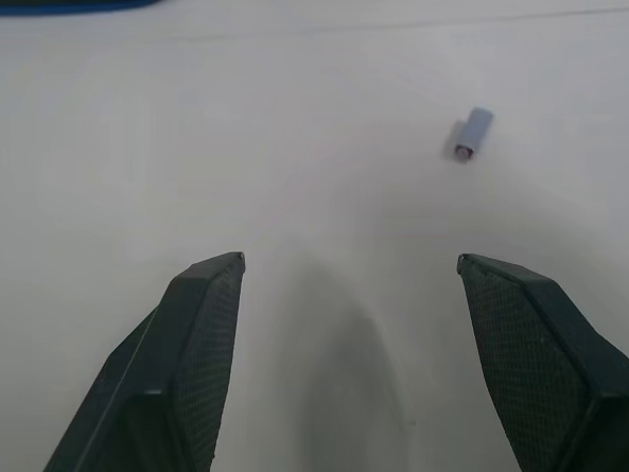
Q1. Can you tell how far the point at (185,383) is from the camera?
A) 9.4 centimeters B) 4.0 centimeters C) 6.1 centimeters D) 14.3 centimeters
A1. C)

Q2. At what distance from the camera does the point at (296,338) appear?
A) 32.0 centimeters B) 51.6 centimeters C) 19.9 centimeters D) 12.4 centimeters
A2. D)

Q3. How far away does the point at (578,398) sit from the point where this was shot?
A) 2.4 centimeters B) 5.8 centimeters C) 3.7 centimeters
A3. B)

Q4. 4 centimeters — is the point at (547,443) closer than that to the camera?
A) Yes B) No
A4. B)

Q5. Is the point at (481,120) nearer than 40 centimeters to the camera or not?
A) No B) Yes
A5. B)

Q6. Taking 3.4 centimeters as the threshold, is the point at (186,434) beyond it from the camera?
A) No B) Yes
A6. B)

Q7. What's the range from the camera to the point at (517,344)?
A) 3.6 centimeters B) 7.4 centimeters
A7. B)

